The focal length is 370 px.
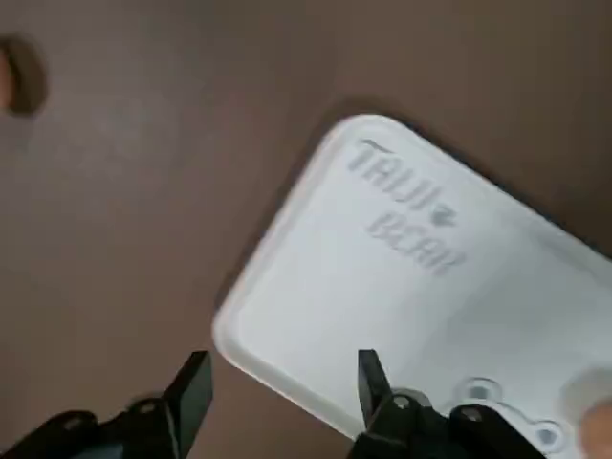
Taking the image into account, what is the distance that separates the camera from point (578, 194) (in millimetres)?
238

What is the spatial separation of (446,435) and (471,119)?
201 millimetres

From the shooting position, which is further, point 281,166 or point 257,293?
point 257,293

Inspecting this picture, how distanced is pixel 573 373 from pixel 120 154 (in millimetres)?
374

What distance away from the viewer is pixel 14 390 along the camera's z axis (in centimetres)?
36.4

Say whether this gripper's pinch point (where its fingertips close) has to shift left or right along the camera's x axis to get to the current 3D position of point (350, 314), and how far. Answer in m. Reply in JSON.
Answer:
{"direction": "right", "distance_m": 0.042}

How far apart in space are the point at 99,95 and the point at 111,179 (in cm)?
6.2

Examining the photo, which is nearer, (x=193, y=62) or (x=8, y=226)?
(x=193, y=62)

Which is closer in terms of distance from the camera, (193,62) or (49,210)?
(193,62)

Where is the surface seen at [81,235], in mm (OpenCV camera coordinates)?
(-188, 4, 306)

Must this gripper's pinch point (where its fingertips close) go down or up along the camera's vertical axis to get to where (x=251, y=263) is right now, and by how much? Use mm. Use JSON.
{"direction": "up", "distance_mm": 30}

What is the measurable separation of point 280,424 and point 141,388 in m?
0.133

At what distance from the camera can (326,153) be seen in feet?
0.822

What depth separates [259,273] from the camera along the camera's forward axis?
28.7 cm

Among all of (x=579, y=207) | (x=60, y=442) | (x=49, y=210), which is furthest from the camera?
(x=49, y=210)

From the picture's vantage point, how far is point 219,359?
0.316m

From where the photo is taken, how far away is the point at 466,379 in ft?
0.925

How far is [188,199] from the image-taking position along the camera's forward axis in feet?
0.928

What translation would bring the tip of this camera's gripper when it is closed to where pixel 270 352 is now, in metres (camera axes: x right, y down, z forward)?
(-0.022, 0.045, 0.148)

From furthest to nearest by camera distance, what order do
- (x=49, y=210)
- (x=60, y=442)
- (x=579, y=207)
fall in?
1. (x=49, y=210)
2. (x=579, y=207)
3. (x=60, y=442)

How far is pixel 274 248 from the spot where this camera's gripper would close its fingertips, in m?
0.132

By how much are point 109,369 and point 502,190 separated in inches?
14.09

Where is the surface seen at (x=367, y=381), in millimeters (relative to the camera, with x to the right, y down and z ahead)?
(19, 48, 118)

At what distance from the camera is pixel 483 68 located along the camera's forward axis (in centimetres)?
22.9

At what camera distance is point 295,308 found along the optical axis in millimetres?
289

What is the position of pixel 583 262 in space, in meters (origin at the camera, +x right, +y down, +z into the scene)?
(0.185, 0.021, 0.245)

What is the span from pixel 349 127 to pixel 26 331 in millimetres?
346
